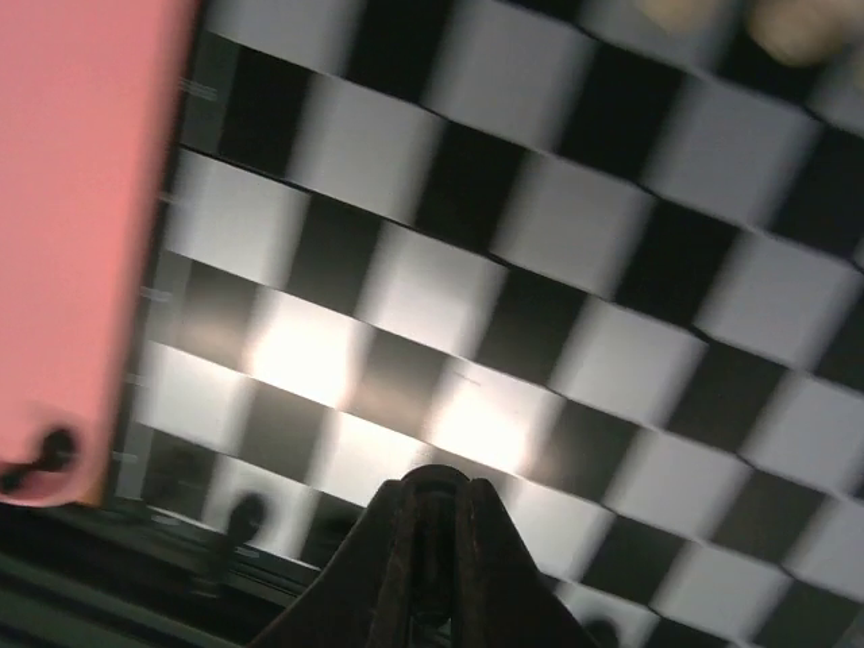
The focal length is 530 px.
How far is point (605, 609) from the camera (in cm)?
18.3
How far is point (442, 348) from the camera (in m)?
0.164
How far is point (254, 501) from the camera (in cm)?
18.5
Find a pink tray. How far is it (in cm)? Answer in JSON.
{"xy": [88, 68], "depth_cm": 16.5}
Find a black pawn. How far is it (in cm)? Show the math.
Position in the image: (58, 448)
Edge pixels: (7, 493), (73, 437)
Size in pixels = sqrt((73 - 7)^2 + (493 - 437)^2) = 87 px
True size: about 3.1 cm
Depth = focal length * true size / size in pixels = 530 * 3.1 / 87 = 18.9 cm
